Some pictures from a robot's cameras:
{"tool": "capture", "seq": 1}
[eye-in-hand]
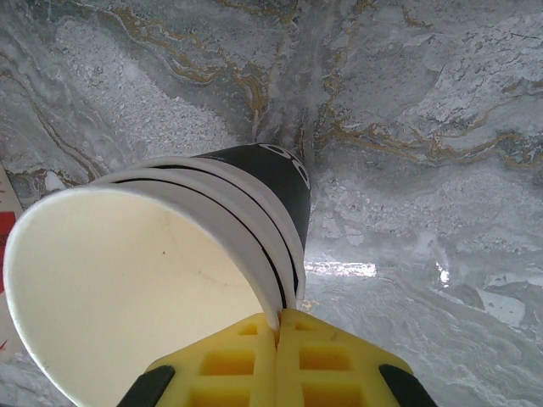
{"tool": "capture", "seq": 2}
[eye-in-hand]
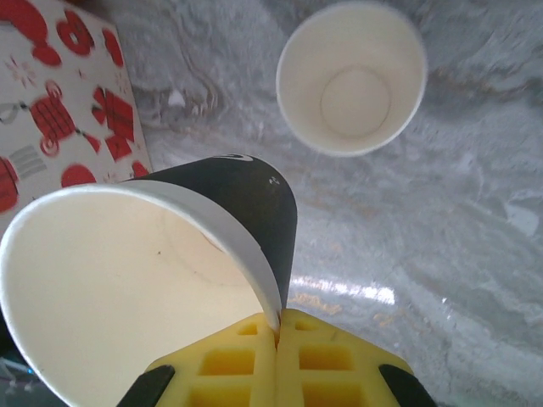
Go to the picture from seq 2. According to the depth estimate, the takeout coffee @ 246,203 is 100mm from the camera.
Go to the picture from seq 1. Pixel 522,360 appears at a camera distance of 232mm.
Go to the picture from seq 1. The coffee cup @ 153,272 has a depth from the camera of 147mm.
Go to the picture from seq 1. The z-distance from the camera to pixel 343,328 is 260mm.
